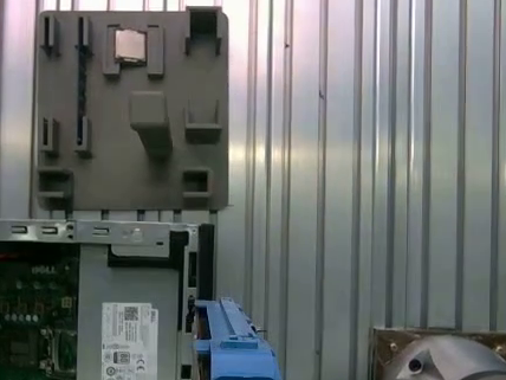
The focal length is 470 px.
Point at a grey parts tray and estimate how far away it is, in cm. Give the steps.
Pixel: (147, 161)
Edge pixels: (131, 12), (132, 209)
Size in pixels = sqrt((132 - 131)**2 + (209 - 12)**2) = 197 px
Actual size ~ 21.6 cm
Depth = focal length * actual size / size in pixels = 470 * 21.6 / 197 = 51.5 cm
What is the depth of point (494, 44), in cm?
53.1
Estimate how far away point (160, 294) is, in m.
0.359
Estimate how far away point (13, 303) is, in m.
0.495
